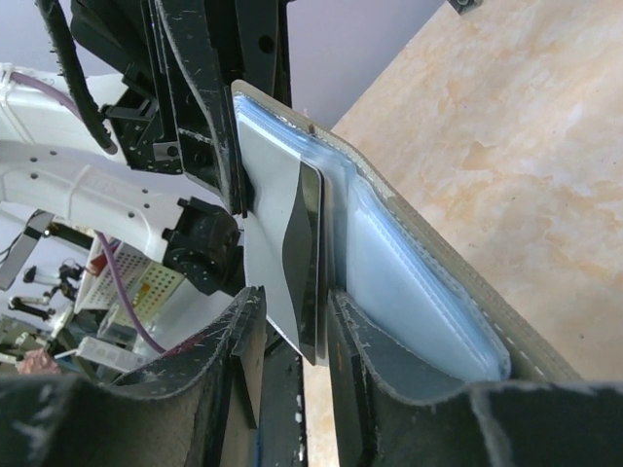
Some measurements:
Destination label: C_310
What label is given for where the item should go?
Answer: The item should go to C_310.
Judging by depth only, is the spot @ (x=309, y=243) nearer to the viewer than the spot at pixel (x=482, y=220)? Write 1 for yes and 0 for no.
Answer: 1
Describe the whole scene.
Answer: Dark gripper fingers reach in from the bottom towards a flat white and black item beside a light-blue object with a greyish-tan edge. A white robot arm with a black gripper and a purple cable comes in from the left, with its gripper by the top of the light-blue object. A beige mottled surface fills the right side, and a pale wall and some cluttered equipment are in the background.
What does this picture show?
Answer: A close-up from a robot's wrist shows dark gripper fingers at a flat white and black item next to a light-blue object with a greyish-tan edge, with another robot arm nearby.
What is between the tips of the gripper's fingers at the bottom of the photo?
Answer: A flat white and black object
